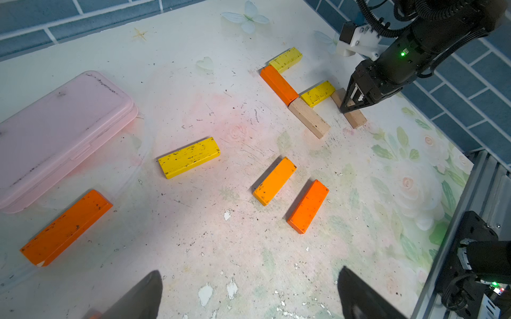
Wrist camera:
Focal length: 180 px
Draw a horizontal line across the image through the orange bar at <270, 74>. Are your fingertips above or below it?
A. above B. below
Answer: B
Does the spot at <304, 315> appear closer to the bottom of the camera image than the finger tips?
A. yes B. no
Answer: A
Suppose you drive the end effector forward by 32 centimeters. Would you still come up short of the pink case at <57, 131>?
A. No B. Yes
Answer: A
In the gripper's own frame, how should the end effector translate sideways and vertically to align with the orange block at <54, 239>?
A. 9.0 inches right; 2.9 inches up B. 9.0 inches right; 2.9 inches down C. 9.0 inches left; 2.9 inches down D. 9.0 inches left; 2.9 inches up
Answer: C
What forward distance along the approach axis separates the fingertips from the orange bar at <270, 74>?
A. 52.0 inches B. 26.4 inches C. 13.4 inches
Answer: C
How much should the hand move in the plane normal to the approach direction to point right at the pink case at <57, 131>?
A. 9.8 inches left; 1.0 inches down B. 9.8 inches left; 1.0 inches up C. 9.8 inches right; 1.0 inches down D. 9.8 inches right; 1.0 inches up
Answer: B
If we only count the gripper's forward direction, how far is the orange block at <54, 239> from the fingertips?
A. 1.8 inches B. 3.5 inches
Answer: B
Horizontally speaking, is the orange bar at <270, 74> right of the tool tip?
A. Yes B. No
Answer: A
